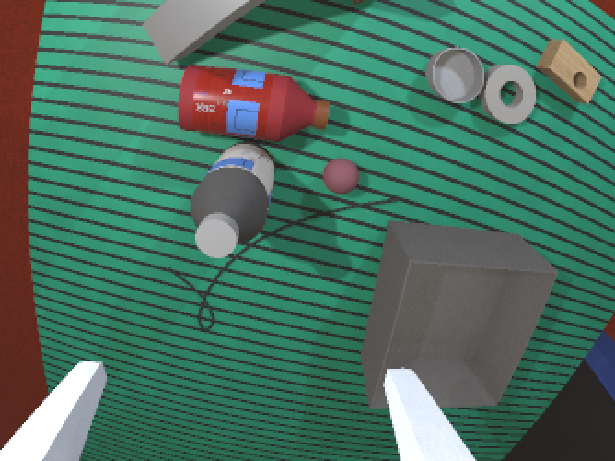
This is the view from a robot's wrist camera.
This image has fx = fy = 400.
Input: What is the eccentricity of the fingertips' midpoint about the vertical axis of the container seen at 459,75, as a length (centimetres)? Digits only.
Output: 20.8
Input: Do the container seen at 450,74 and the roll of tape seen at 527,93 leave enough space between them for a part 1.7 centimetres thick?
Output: No.
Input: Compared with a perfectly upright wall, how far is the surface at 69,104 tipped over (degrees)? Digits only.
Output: 90
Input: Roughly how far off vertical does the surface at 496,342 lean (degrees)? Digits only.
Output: 0
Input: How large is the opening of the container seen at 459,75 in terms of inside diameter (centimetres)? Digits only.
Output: 5.9
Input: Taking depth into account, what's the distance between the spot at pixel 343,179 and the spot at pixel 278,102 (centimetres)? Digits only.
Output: 11.0
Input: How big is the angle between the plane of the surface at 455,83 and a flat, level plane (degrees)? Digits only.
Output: 0
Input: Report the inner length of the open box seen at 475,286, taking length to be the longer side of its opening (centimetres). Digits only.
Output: 21.0
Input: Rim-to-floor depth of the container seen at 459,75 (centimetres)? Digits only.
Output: 2.2
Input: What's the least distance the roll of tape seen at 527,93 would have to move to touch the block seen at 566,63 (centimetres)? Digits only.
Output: 2.3
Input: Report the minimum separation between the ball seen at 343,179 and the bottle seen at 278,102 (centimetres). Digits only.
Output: 3.8
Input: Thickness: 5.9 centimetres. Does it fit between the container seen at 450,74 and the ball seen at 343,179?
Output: Yes.
